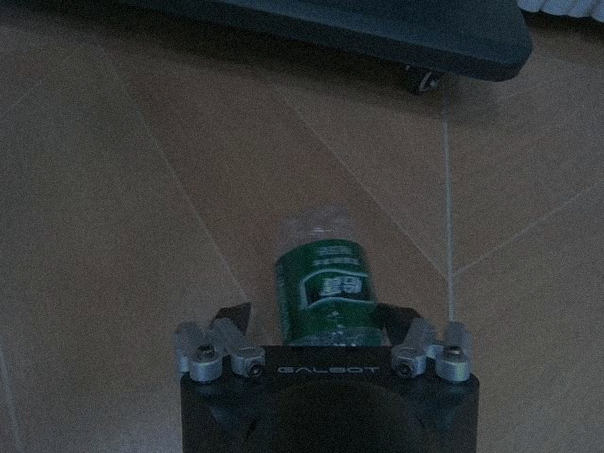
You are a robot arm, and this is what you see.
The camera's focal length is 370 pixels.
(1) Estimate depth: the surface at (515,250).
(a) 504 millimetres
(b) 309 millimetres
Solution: (b) 309 millimetres
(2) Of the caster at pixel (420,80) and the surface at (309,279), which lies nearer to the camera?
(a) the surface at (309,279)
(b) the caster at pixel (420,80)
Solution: (a) the surface at (309,279)
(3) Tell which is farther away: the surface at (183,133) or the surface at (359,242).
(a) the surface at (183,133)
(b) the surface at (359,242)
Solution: (a) the surface at (183,133)
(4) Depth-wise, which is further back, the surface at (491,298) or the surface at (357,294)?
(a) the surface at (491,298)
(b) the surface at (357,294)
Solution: (a) the surface at (491,298)
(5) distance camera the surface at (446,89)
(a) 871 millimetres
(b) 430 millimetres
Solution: (b) 430 millimetres
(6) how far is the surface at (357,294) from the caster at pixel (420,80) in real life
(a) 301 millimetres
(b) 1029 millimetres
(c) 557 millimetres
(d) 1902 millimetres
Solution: (a) 301 millimetres
